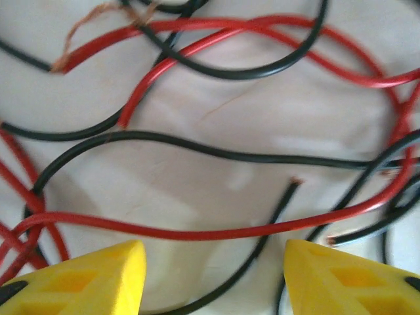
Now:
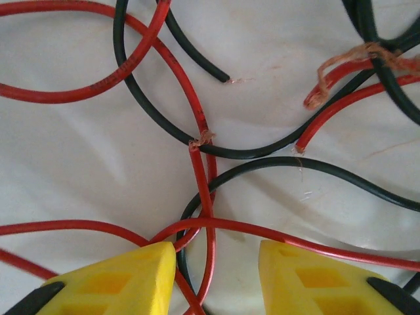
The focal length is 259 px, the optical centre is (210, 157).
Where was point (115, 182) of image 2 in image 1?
out of view
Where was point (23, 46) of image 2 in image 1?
out of view
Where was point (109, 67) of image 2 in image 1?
out of view
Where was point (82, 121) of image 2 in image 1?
out of view
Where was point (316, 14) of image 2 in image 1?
out of view
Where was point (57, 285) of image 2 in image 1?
on the gripper
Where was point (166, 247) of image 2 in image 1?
on the gripper
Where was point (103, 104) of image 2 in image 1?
out of view
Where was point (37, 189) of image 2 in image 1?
out of view
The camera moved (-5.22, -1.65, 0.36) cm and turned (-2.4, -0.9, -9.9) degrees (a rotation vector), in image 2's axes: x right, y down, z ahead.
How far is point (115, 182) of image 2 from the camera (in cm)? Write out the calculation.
Match in image 1: out of view, so can't triangulate
Estimated depth ≈ 9.4 cm
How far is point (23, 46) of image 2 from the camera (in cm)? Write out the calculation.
Match in image 1: out of view, so can't triangulate
Estimated depth ≈ 8.8 cm
